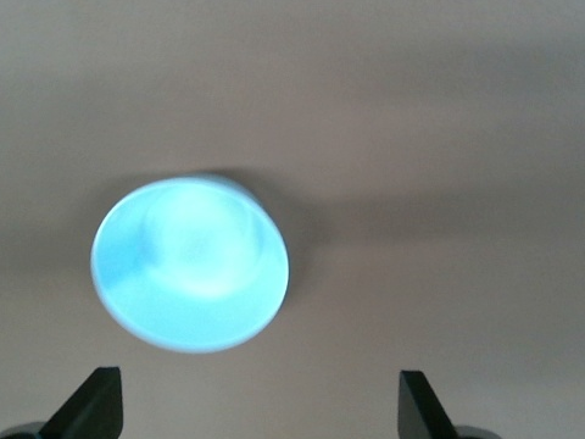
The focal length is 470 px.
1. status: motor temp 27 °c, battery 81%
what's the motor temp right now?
27 °c
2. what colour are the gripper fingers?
black
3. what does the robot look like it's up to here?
maybe reaching for the bowl
4. What's the extra depth of the point at (316,398) beyond the point at (95,428)? Give it in centimeters. No need to be exact. Answer in a sentence.
From the camera, the point at (316,398) is more distant than the point at (95,428) by 26 centimeters.
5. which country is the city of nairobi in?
kenya
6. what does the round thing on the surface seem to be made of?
it looks like smooth plastic, but it's hard to be sure.
7. What's the range from the camera to the blue bowl at (191,262)? Give it in centimeters. No need to be exact. Answer in a sentence.
The image puts the blue bowl at (191,262) at a depth of 34 centimeters.
